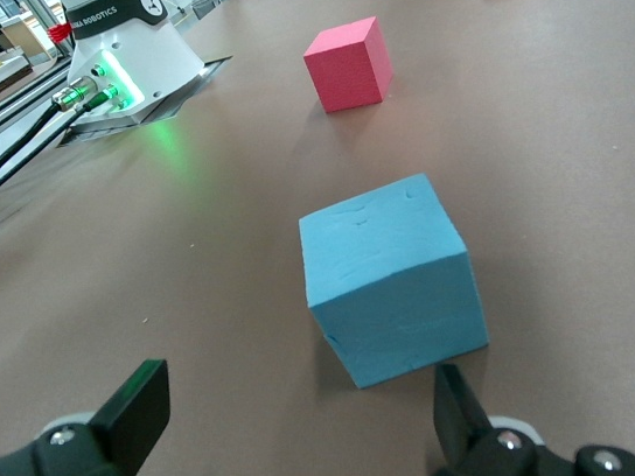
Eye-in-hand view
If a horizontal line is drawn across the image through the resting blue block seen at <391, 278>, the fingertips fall below it.
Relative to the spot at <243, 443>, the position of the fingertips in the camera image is higher.
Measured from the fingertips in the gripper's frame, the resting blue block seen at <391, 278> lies 3.2 cm to the right, 3.3 cm up and 0.9 cm forward.
